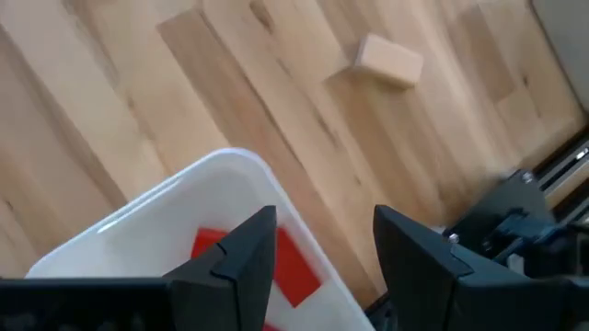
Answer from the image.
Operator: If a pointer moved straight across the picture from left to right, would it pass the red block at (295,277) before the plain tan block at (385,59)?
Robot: Yes
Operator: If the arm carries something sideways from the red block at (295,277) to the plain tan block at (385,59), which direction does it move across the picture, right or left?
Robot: Right
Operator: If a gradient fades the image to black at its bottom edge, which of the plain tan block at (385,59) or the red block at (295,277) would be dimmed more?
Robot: The red block
